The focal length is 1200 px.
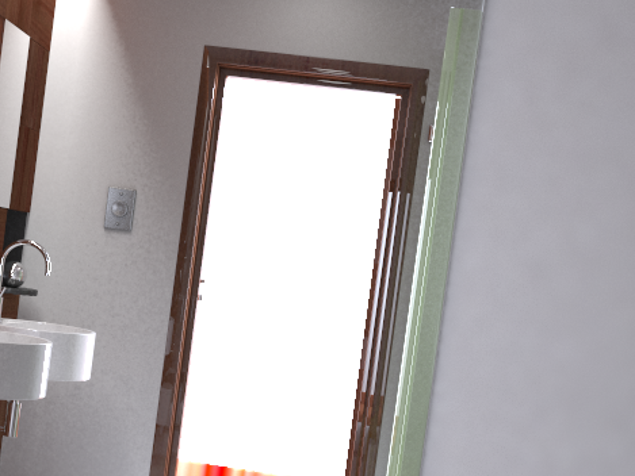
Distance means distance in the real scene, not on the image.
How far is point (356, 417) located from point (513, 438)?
0.91 ft

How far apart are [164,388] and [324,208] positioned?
1.41ft

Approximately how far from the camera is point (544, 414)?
84.1 inches

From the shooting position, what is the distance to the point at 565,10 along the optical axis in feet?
7.08

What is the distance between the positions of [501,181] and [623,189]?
21cm

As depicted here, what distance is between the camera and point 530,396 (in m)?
2.14

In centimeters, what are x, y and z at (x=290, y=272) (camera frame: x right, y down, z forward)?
(-5, 6, 213)

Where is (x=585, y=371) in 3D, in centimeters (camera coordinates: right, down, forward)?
(46, 23, 214)

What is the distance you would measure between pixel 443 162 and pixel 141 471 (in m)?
0.77

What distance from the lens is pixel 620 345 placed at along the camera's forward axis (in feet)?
7.01

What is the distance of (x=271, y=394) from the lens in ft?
6.98

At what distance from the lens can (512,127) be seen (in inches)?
84.8

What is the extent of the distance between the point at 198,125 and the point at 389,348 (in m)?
0.52

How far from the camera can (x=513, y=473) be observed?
7.00ft

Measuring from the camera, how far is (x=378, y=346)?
213cm

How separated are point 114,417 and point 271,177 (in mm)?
515

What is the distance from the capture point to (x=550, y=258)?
7.03 feet

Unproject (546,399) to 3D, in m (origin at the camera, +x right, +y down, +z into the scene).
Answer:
(0.40, 0.28, 2.14)
